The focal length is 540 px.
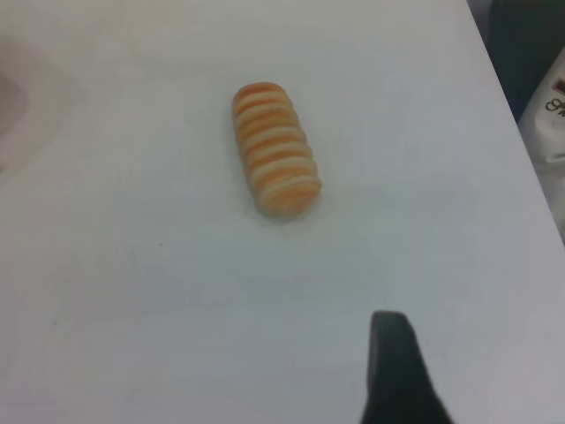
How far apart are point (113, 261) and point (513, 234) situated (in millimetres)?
353

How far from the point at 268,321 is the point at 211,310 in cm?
4.8

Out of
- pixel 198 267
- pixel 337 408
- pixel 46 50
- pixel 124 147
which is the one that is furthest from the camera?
pixel 46 50

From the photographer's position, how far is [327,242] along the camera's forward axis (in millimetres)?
476

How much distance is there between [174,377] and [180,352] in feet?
0.065

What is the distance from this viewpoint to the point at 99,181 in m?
0.502

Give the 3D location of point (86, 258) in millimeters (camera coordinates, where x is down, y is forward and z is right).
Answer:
(36, 460, -163)

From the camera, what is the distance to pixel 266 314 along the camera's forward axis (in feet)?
1.440

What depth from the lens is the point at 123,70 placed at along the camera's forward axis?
0.577 metres

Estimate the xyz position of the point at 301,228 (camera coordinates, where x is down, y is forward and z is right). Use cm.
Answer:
(1.1, 48.3, 2.1)

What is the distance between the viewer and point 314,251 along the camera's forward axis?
1.545 ft

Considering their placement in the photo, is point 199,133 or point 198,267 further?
point 199,133

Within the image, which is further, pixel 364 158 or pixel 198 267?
pixel 364 158

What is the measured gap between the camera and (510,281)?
46.3cm

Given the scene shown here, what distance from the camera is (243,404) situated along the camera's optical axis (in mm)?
403

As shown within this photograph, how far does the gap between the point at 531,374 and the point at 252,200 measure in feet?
0.890

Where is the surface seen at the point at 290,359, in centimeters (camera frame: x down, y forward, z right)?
(11.2, 42.1, 0.9)

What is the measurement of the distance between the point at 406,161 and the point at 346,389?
231mm

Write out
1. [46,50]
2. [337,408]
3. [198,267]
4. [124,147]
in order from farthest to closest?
1. [46,50]
2. [124,147]
3. [198,267]
4. [337,408]

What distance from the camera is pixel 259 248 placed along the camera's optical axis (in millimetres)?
471

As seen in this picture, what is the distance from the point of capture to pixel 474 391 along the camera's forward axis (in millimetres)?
413

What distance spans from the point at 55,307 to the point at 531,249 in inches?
16.07

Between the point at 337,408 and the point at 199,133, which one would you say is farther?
the point at 199,133
